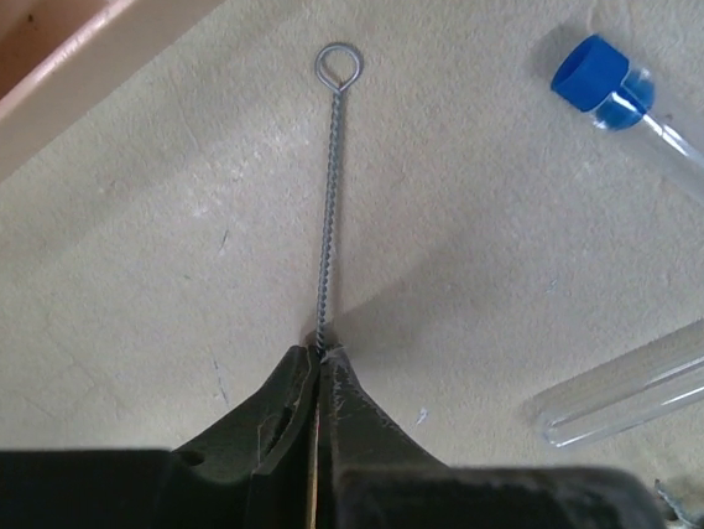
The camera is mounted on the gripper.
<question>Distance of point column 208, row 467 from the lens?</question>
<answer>67 millimeters</answer>
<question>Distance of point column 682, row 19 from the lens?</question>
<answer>104 millimeters</answer>
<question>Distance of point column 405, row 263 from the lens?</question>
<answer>136 millimeters</answer>
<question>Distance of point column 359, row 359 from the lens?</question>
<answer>152 millimeters</answer>
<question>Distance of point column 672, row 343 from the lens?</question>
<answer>138 millimeters</answer>
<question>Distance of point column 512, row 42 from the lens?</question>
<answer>109 millimeters</answer>
